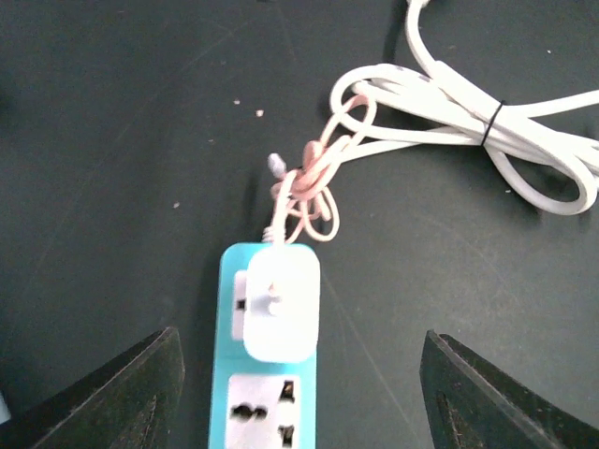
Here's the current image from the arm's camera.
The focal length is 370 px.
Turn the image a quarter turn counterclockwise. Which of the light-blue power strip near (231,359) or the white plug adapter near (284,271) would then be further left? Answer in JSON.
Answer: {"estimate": "the white plug adapter"}
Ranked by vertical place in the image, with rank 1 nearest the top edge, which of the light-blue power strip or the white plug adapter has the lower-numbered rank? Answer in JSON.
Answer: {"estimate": "the white plug adapter"}
